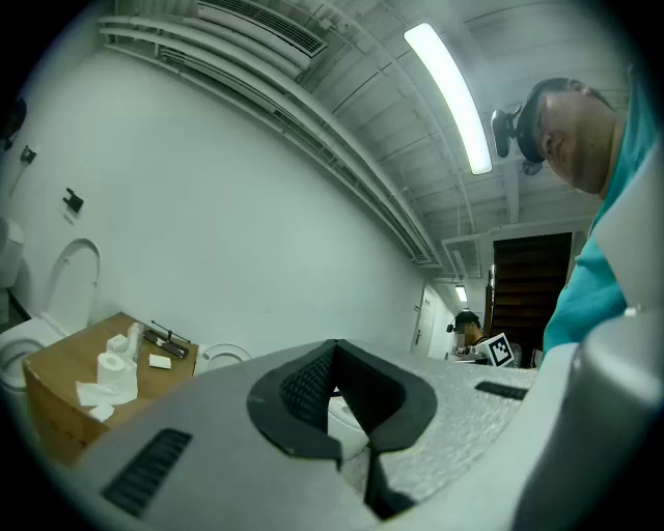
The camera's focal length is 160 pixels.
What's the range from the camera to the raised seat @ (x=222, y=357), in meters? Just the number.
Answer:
0.719
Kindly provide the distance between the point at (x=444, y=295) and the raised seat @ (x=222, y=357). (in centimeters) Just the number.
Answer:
489.4
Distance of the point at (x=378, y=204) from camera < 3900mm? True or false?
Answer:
True.
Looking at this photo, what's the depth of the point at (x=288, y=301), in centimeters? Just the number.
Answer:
125.5
